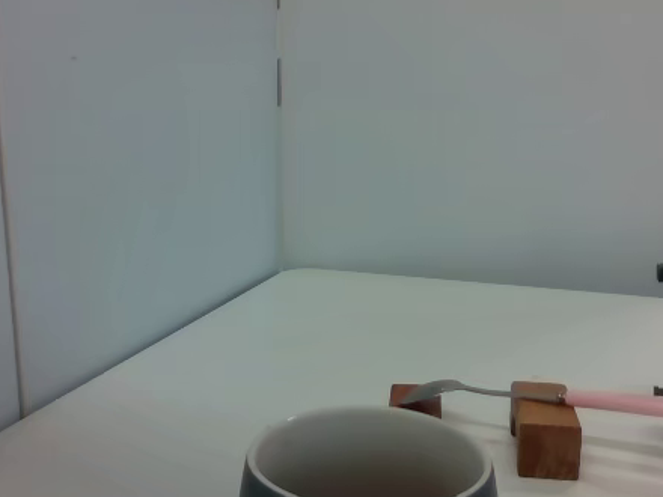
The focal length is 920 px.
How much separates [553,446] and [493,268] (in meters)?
0.40

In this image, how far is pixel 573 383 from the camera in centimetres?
59.9

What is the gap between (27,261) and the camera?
0.53 m

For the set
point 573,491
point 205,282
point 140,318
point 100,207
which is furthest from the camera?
point 205,282

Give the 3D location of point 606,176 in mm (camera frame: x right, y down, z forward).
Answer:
(230, -60, 799)

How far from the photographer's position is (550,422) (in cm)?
45.7

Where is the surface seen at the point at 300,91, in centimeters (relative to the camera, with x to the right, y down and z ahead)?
(-2.9, -14.6, 85.4)

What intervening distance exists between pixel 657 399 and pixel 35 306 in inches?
13.82

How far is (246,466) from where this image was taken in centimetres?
28.4

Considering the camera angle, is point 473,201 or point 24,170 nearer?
point 24,170

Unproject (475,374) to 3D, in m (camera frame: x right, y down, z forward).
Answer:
(0.095, 0.084, 0.615)

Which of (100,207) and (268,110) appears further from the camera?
(268,110)

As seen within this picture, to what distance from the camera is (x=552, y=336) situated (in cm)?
68.9

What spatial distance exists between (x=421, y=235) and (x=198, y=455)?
415 millimetres

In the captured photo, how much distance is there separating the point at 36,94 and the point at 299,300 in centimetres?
33.1

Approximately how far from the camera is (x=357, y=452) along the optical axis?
318 mm

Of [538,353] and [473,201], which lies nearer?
[538,353]

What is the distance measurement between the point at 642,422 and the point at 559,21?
1.226 ft

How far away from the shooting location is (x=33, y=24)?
517 millimetres

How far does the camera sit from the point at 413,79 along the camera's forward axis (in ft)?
2.70

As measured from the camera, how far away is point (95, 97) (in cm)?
57.9

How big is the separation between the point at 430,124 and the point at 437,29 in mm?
81

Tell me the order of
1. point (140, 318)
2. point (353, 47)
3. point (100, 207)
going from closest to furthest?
point (100, 207), point (140, 318), point (353, 47)
